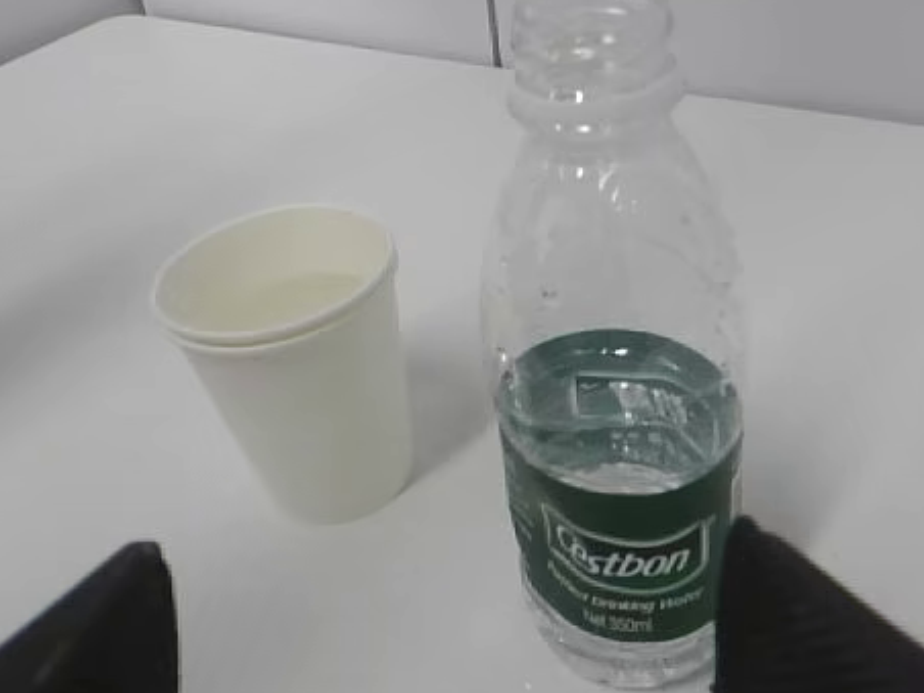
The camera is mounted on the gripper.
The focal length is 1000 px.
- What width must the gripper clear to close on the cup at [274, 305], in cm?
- 6.2 centimeters
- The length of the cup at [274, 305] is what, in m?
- 0.104 meters
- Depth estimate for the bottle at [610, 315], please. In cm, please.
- 20.8 centimeters
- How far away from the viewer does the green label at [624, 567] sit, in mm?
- 233 millimeters
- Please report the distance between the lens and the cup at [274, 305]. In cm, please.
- 34.5 centimeters
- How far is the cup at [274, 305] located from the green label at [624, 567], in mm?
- 167 millimeters
